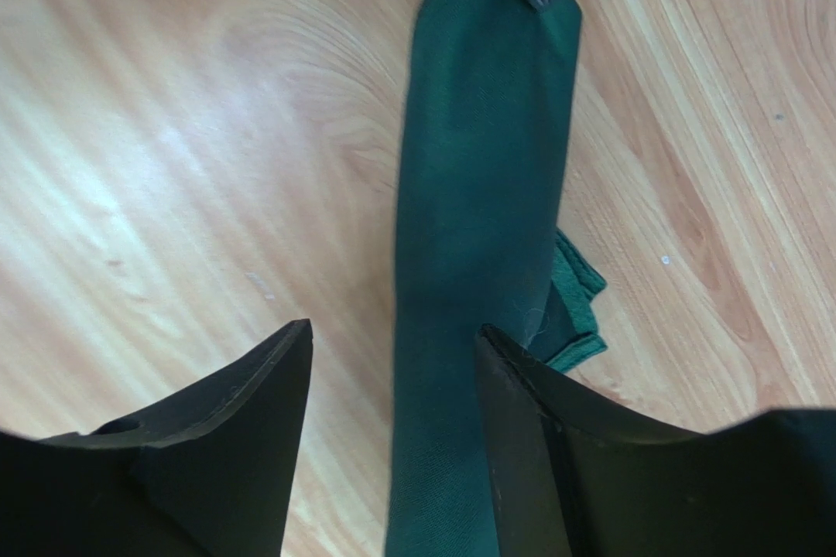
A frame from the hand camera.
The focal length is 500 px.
Query: From the tips of the fingers, how far forward along the approach axis is the green cloth at pixel (x=488, y=268)? In cm, please. Round it.
Result: 3
Query: Sideways move to line up with the green cloth at pixel (x=488, y=268), please. In cm, please. Round it. Use signs: + is left.
Result: -3
